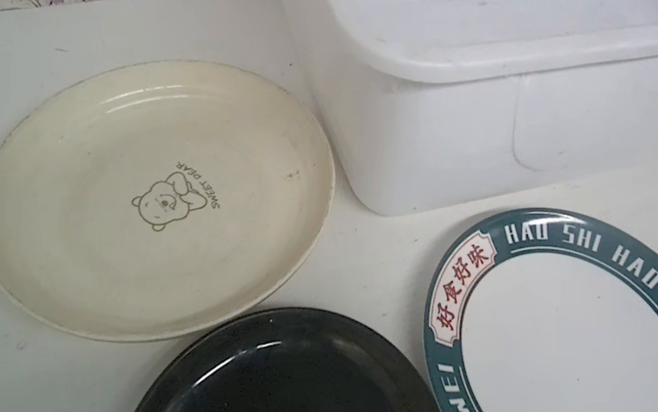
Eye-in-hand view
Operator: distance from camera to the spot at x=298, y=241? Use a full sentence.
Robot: The spot at x=298, y=241 appears at a camera distance of 0.346 meters.
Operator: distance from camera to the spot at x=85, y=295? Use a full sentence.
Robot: The spot at x=85, y=295 appears at a camera distance of 0.325 meters.
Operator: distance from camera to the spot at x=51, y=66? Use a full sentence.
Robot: The spot at x=51, y=66 appears at a camera distance of 0.436 meters.
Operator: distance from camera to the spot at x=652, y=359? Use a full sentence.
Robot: The spot at x=652, y=359 appears at a camera distance of 0.316 meters.
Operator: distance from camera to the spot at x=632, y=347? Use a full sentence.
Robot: The spot at x=632, y=347 appears at a camera distance of 0.319 meters.
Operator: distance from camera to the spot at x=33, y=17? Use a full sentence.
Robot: The spot at x=33, y=17 appears at a camera distance of 0.469 meters.
